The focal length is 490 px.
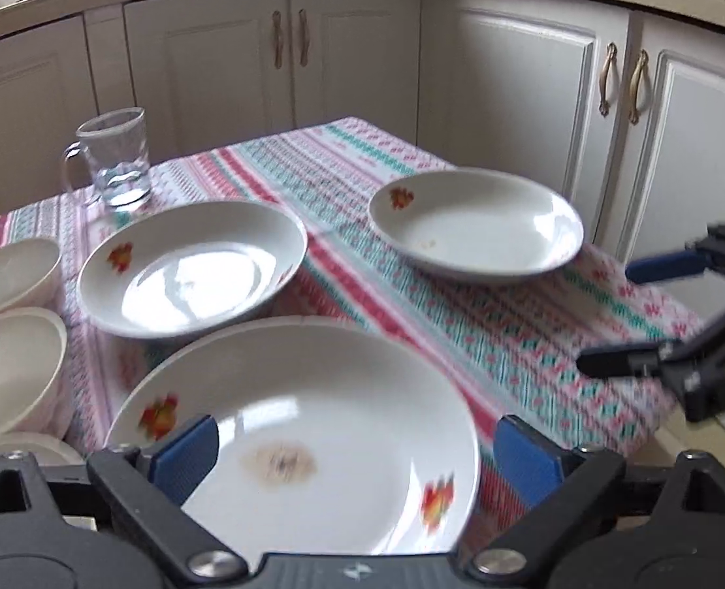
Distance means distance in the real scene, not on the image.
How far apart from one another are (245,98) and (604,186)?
0.829 meters

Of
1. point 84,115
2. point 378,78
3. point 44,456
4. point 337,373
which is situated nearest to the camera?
point 44,456

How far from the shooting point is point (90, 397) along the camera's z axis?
0.925 feet

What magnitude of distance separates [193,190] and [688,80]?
0.797m

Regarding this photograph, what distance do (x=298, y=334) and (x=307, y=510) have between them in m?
0.107

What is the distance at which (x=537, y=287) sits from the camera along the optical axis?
0.368 metres

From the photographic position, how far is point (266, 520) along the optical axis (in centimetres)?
21.4

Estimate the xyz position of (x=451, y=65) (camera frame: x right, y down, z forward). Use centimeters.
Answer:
(23.0, -59.2, 115.0)

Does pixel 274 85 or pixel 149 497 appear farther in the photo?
pixel 274 85

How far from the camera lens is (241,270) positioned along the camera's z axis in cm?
39.1

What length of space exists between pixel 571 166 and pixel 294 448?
0.900 metres

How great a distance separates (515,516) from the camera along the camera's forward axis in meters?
0.216

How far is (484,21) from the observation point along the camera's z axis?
3.240 feet

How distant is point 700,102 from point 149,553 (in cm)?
90.8

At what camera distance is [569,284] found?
1.218 feet

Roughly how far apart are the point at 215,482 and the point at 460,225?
0.318 meters

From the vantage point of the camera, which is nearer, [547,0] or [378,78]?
[547,0]

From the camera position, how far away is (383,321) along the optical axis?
13.38 inches

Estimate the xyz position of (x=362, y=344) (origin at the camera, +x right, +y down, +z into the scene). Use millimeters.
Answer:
(0, 29, 280)

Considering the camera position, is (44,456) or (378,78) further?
(378,78)

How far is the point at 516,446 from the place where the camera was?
125 mm

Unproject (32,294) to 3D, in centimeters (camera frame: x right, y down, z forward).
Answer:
(-23.6, -0.1, 29.2)

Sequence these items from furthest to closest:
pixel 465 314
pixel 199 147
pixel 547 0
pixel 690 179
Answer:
1. pixel 199 147
2. pixel 547 0
3. pixel 690 179
4. pixel 465 314
